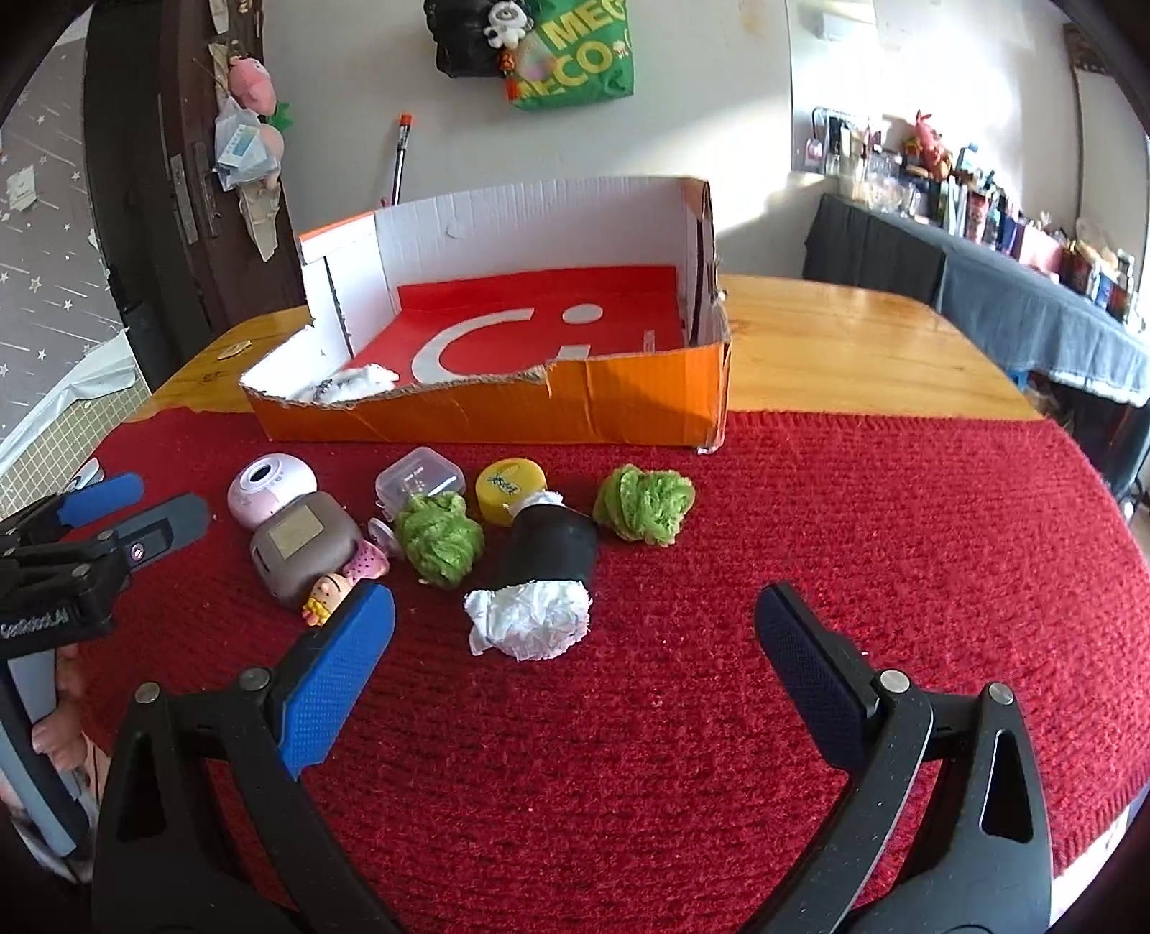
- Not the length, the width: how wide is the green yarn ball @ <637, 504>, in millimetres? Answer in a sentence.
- I'd put it at 37 mm.
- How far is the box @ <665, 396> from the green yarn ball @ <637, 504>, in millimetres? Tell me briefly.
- ~54 mm
